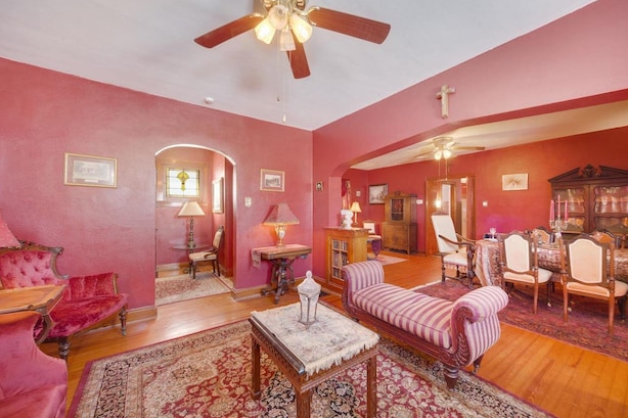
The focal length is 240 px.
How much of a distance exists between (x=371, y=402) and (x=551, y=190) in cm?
564

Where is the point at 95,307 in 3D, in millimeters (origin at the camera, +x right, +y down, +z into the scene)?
(-2072, 935, 2335)

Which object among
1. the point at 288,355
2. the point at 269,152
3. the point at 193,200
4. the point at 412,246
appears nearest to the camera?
the point at 288,355

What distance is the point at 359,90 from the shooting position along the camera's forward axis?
2934mm

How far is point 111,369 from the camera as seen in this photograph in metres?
2.04

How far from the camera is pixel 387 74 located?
2.57 m

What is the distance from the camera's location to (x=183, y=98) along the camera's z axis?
3196 mm

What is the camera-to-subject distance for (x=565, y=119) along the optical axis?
359 centimetres

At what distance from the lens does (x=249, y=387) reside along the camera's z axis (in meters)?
1.83

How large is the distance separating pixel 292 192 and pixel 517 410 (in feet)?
11.6

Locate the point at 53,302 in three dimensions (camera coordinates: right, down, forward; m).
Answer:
(-1.82, 0.65, 1.72)

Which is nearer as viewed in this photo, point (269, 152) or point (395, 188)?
point (269, 152)

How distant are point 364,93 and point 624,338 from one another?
3.75 metres

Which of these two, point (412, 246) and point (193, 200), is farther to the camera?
point (412, 246)

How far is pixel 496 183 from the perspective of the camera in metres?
5.61

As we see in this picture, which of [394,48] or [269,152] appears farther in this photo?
[269,152]

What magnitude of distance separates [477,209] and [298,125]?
191 inches

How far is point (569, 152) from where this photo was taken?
4581 mm

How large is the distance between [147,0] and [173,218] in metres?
4.52

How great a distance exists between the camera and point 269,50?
2223 mm

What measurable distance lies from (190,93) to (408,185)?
6106mm

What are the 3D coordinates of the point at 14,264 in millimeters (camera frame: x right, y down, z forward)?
(-2693, 499, 2234)

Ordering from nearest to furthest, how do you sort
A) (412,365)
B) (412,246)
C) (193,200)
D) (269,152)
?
(412,365) → (269,152) → (193,200) → (412,246)
